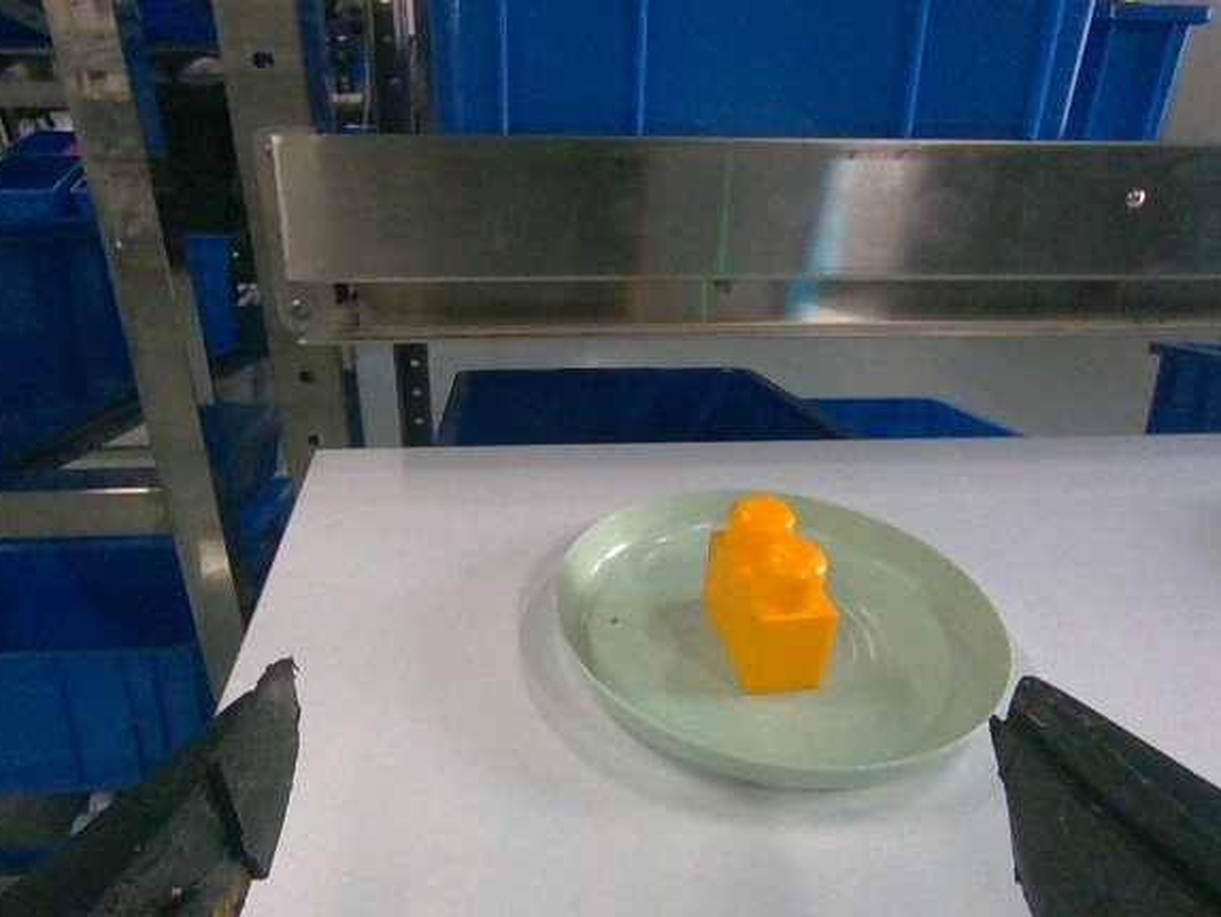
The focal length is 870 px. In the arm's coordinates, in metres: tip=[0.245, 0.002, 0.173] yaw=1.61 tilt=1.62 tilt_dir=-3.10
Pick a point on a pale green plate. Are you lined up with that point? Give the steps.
Pale green plate: at (917, 703)
Where the gripper would land if it went straight down: below the image
Error right in the image ≈ 0.126 m
Error up in the image ≈ 0.181 m
Image right, in the arm's axes = (cos(yaw), sin(yaw)) = (cos(1.61), sin(1.61)) = (-0.039, 0.999)
Image up, in the arm's axes = (-sin(yaw), cos(yaw)) = (-0.999, -0.039)
Move = error right × image right + error up × image up = 0.126 × (-0.039, 0.999) + 0.181 × (-0.999, -0.039) = (-0.186, 0.119) m
Goal = tip + move = (0.245, 0.002) + (-0.186, 0.119) = (0.059, 0.121) m
Distance to move = √((-0.186)² + 0.119²) = 0.221 m
Lined up (within 0.02 m)? 0.221 ≥ 0.02, so no
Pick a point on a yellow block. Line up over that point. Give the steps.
Yellow block: at (766, 594)
Where the gripper would land if it went straight down: below the image
Error right in the image ≈ 0.067 m
Error up in the image ≈ 0.193 m
Image right, in the arm's axes = (cos(yaw), sin(yaw)) = (cos(1.61), sin(1.61)) = (-0.039, 0.999)
Image up, in the arm's axes = (-sin(yaw), cos(yaw)) = (-0.999, -0.039)
Move = error right × image right + error up × image up = 0.067 × (-0.039, 0.999) + 0.193 × (-0.999, -0.039) = (-0.195, 0.059) m
Goal = tip + move = (0.245, 0.002) + (-0.195, 0.059) = (0.050, 0.061) m
Distance to move = √((-0.195)² + 0.059²) = 0.204 m
Already lined up (within 0.02 m)? 0.204 ≥ 0.02, so no
